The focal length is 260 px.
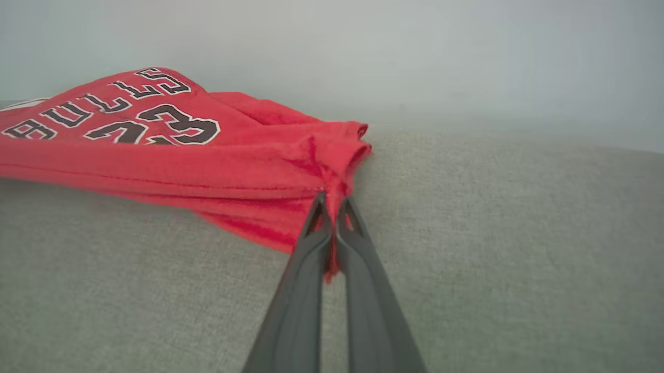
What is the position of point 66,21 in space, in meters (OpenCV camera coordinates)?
(-0.388, -0.235, 0.347)

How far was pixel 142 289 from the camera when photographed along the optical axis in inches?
5.96

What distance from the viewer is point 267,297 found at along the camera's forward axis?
0.145m

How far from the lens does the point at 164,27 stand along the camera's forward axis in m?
0.330

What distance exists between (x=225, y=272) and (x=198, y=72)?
1.113ft

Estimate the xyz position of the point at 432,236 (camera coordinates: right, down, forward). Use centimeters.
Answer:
(6.8, 3.6, 16.6)

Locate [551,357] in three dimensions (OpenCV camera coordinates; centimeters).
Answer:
(11.3, 9.0, 12.1)

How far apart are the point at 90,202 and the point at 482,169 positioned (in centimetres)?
32.1

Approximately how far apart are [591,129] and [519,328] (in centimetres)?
35.1

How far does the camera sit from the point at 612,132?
0.322 meters

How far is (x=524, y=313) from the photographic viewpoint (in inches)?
5.27

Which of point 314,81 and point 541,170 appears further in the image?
point 314,81

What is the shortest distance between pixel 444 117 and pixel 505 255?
9.89 inches

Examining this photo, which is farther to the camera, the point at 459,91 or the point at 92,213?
the point at 459,91

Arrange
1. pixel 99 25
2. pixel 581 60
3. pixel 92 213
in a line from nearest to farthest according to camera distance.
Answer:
pixel 92 213
pixel 581 60
pixel 99 25

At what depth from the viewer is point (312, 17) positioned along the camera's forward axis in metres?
0.289

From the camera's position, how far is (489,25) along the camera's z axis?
0.260 m

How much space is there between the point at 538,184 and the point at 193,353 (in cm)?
25.8

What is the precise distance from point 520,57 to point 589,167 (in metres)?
0.148

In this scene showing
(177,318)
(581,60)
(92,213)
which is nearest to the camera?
(177,318)

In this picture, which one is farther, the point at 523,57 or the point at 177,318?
the point at 523,57

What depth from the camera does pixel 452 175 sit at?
0.659 feet

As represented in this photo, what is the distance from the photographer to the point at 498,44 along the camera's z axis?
27.2cm
